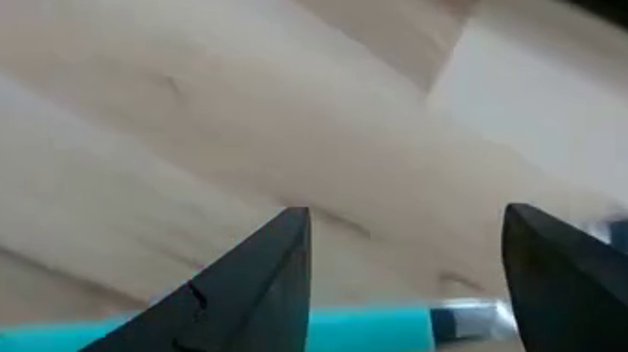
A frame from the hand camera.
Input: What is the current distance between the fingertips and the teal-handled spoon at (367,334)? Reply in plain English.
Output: Looks like 0.026 metres.
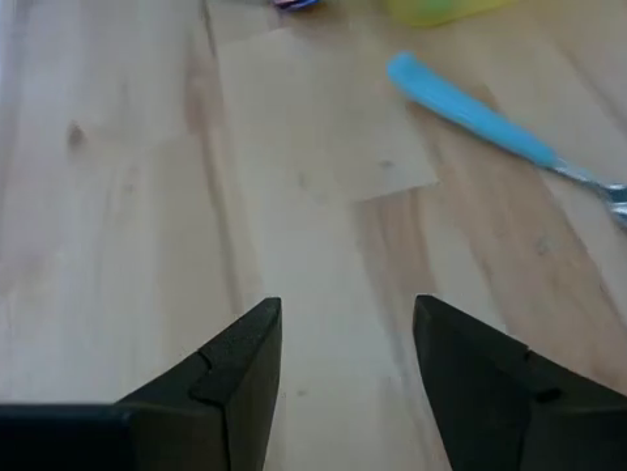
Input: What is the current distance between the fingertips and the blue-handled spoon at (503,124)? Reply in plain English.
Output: Looks like 0.131 metres.
